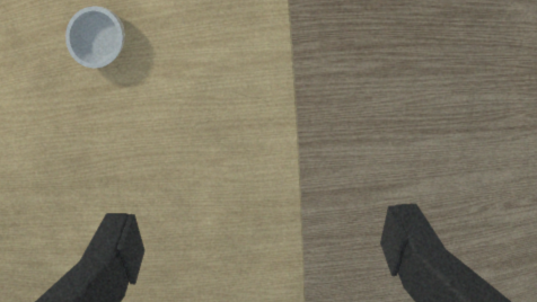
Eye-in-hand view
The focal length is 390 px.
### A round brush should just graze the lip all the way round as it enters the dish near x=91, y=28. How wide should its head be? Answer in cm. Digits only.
5.3

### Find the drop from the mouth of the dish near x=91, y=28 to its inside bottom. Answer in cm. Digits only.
2.1

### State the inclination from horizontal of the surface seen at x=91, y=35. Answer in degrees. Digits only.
0

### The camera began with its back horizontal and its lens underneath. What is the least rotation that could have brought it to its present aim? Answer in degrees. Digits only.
24

